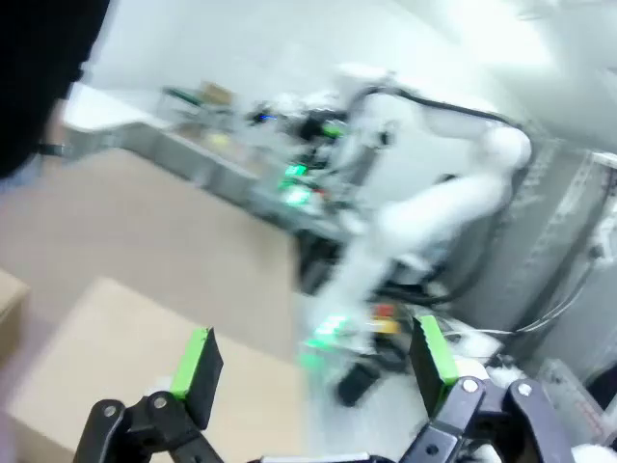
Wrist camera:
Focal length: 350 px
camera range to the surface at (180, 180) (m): 0.920
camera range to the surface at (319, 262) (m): 2.006
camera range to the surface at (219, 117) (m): 2.300
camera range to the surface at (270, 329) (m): 0.575
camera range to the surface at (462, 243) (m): 3.101
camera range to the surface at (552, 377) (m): 0.808
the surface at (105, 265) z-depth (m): 0.464
